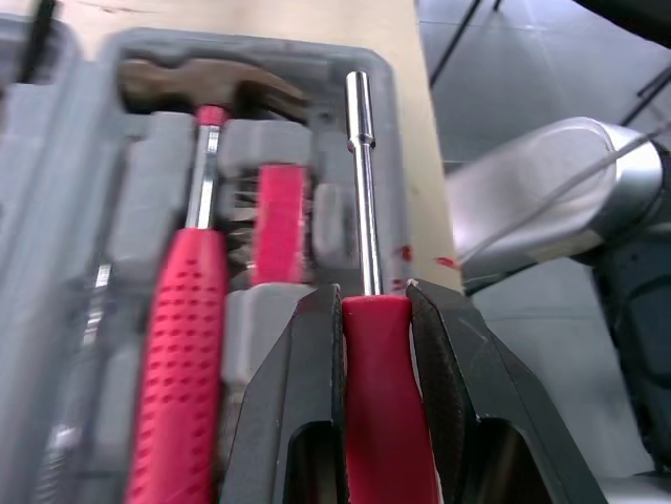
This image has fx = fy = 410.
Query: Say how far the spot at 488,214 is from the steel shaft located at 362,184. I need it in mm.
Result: 204 millimetres
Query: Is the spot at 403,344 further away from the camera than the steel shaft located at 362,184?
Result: No
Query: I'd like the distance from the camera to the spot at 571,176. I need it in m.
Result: 0.261 metres
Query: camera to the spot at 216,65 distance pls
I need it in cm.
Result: 16.7 centimetres
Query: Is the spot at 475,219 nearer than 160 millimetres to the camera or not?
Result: No
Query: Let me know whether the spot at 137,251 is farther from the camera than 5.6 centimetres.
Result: Yes
